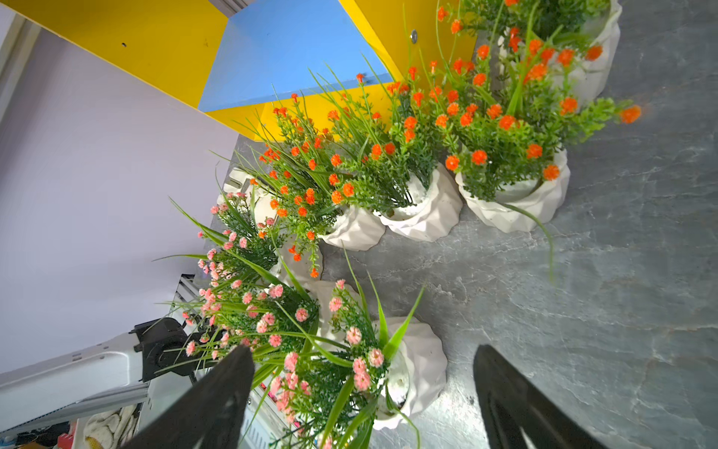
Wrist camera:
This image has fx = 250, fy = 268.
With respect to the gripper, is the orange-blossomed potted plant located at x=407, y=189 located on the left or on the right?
Right.
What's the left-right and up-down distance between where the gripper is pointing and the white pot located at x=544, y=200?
Right 0.146 m, then up 0.009 m.
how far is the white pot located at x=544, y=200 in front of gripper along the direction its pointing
0.126 m.
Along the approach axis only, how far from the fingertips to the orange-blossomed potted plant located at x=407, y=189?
0.151 m.
